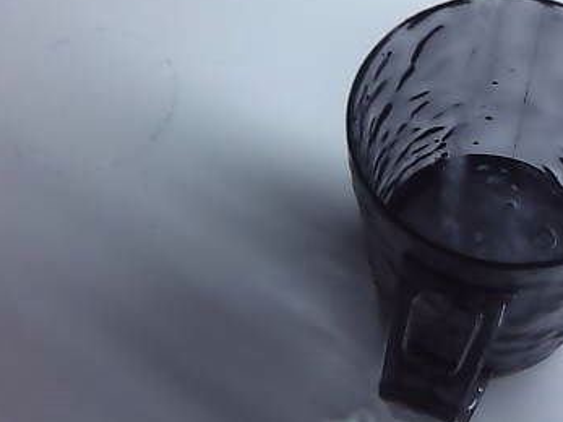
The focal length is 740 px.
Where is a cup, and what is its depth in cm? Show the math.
Position in the image: (508, 125)
Edges: (493, 4), (540, 358)
Span in the image = √((540 − 493)² + (358 − 4)²) = 357 px
Physical span ≈ 10.6 cm
Distance = focal length × physical span / span in the image = 740 × 10.6 / 357 = 22.0 cm
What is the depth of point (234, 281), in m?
0.258
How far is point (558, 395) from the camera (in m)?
0.235
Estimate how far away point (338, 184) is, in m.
0.276
